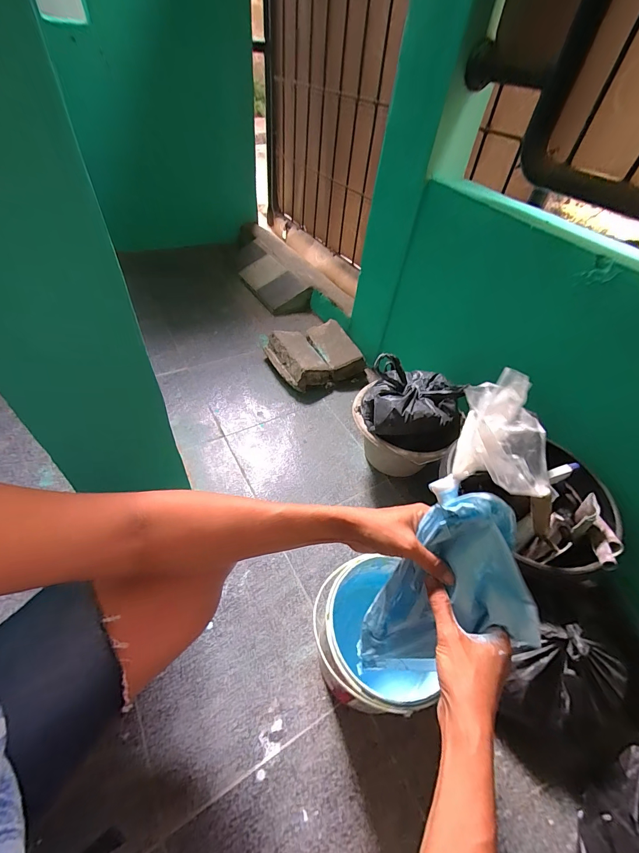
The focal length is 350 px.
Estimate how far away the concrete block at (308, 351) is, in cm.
109.3
